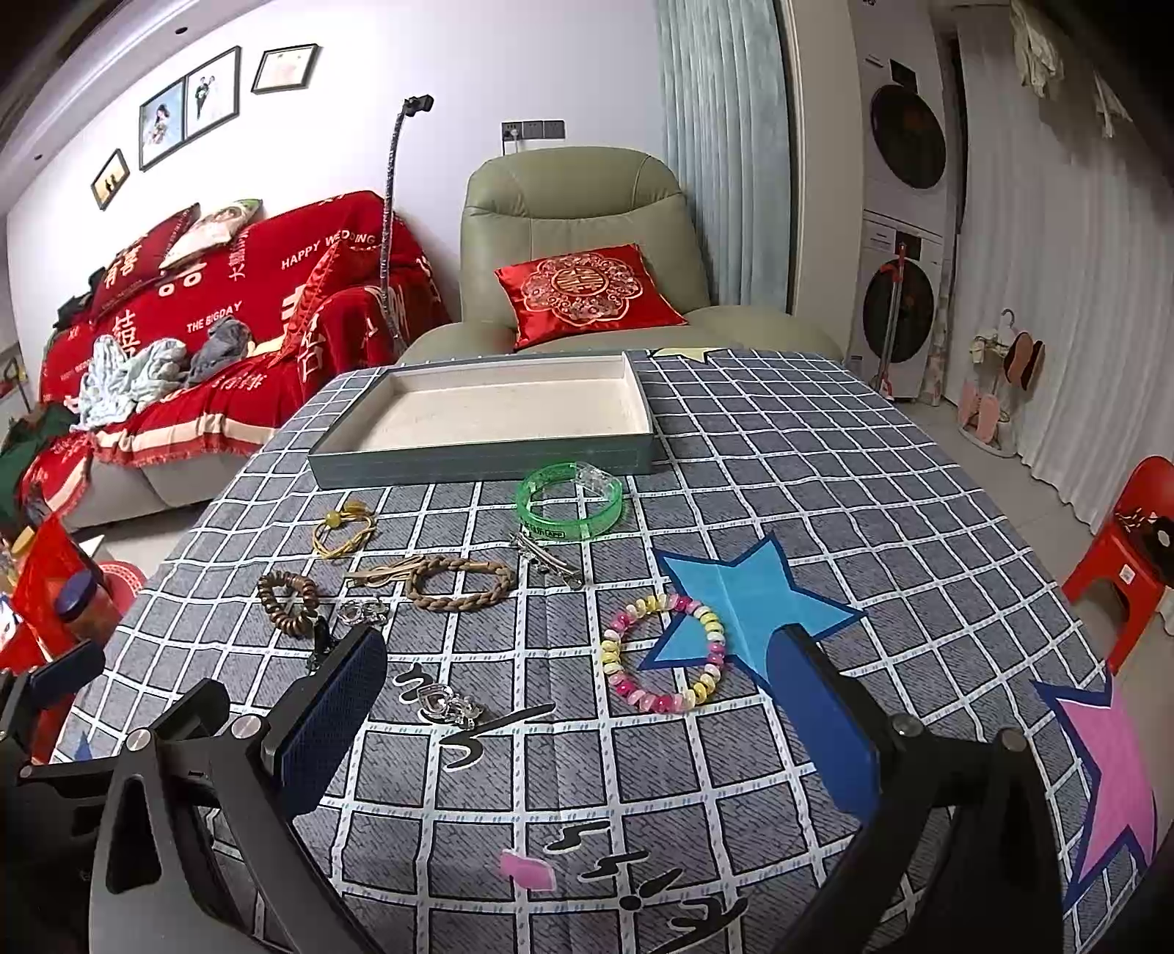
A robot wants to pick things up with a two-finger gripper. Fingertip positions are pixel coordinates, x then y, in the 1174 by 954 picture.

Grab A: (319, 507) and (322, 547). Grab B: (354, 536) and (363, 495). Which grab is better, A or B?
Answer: B

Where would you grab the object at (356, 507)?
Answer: [[337, 500], [341, 540]]

